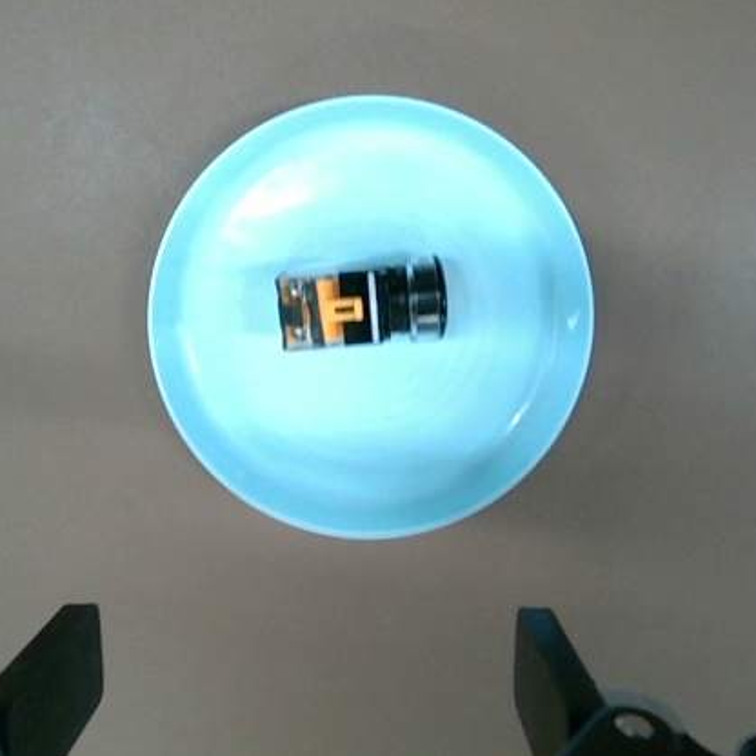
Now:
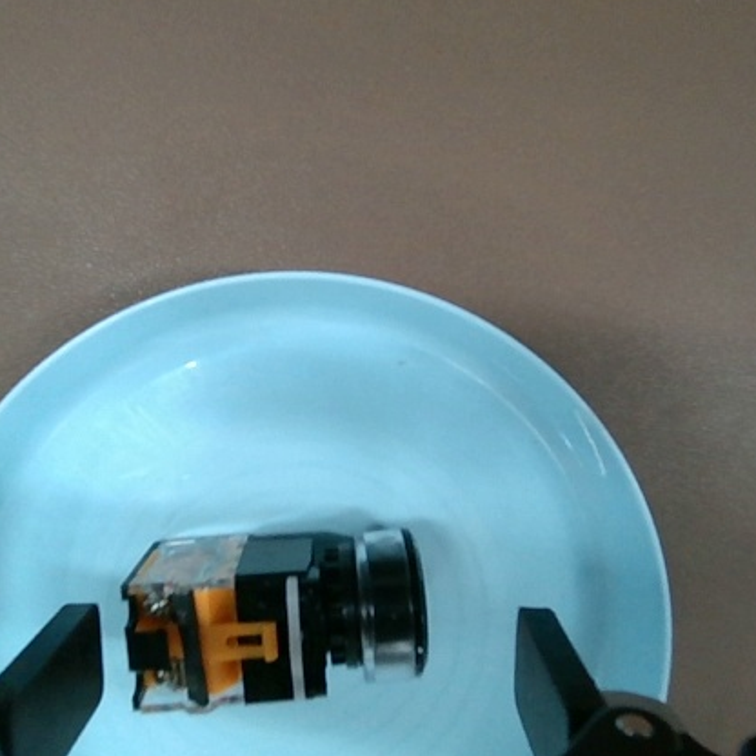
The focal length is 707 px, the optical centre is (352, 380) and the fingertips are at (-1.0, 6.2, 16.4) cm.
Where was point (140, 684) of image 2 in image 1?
[286, 335]
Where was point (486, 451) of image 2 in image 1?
[483, 209]
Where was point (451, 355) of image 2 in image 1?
[460, 148]
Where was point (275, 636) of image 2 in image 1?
[361, 306]
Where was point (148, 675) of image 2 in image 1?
[290, 329]
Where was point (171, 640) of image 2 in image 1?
[303, 310]
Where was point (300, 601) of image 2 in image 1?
[376, 286]
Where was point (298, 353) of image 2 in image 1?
[366, 150]
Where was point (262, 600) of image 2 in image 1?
[354, 286]
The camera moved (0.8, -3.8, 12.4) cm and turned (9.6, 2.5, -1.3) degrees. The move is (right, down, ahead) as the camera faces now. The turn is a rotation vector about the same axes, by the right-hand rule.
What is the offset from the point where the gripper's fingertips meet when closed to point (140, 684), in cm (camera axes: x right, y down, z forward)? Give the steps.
Match in image 1: (286, 335)
Lens distortion: small
Corrected for the turn = (286, 335) rotated by (-9.6, -2.5, 1.3) degrees = (254, 452)
Parallax in y = 452 - 684 = -232 px
Pixels from centre = 452 - 380 = 72 px
Depth = (focal length · move down - pixels from centre · move ahead) / parallax = (707 · (-3.8) - 72 · 12.4) / (-232) = (-2686.6 - 892.8) / (-232) = -3579.4 / (-232) = 15.4 cm
Right of the camera = (x - centre x) · depth / focal length = (140 - 352) · 15.4 / 707 = -4.6 cm
Down from the camera = (y - centre y) · depth / focal length = (684 - 380) · 15.4 / 707 = 6.6 cm
From the fingertips = (right, down, depth) - fingertips = (-4.6, 6.6, 15.4) - (-1.0, 6.2, 16.4) = (-3.6, 0.4, -1.0) cm
If I closed now, would that point be between the fingertips? maybe
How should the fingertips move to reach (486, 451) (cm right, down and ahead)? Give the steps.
Match in image 1: (483, 209)
Lens distortion: small
Corrected for the turn = (483, 209) rotated by (-9.6, -2.5, 1.3) degrees = (451, 334)
Parallax in y = 334 - 451 = -117 px
Pixels from centre = 334 - 380 = -46 px
Depth = (focal length · move down - pixels from centre · move ahead) / parallax = (707 · (-3.8) - (-46) · 12.4) / (-117) = (-2686.6 - (-570.4)) / (-117) = -2116.2 / (-117) = 18.1 cm
Right of the camera = (x - centre x) · depth / focal length = (486 - 352) · 18.1 / 707 = 3.4 cm
Down from the camera = (y - centre y) · depth / focal length = (451 - 380) · 18.1 / 707 = 1.8 cm
From the fingertips = (right, down, depth) - fingertips = (3.4, 1.8, 18.1) - (-1.0, 6.2, 16.4) = (4.4, -4.4, 1.7) cm
If I closed now, would that point be between the fingertips? no
